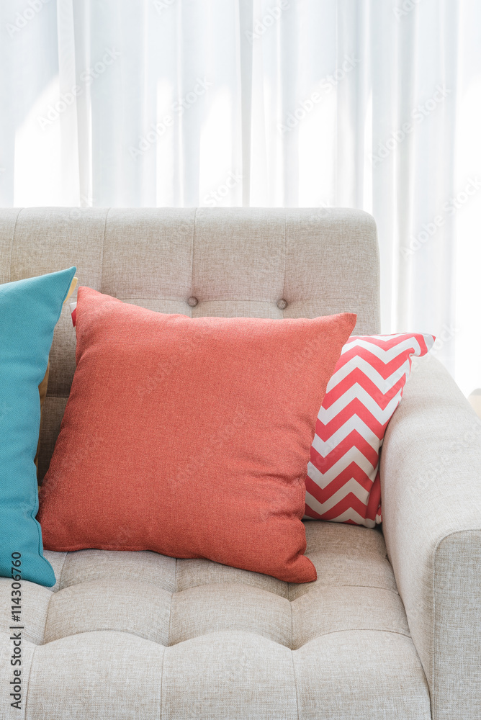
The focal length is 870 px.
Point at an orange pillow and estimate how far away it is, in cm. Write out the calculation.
Pixel: (191, 436)
Endpoints: (39, 499), (353, 328)
Size in pixels = √((353 − 39)² + (499 − 328)²) = 358 px
Actual size ≈ 56.3 cm
Depth = focal length × actual size ÷ size in pixels = 870 × 56.3 ÷ 358 = 136.8 cm
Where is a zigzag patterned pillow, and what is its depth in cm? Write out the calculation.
Pixel: (357, 427)
Endpoints: (330, 519), (386, 335)
Size in pixels = √((386 − 330)² + (519 − 335)²) = 192 px
Actual size ≈ 32.8 cm
Depth = focal length × actual size ÷ size in pixels = 870 × 32.8 ÷ 192 = 148.6 cm
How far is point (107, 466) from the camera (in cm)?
135.9
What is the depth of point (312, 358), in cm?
140.0
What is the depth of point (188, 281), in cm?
170.9
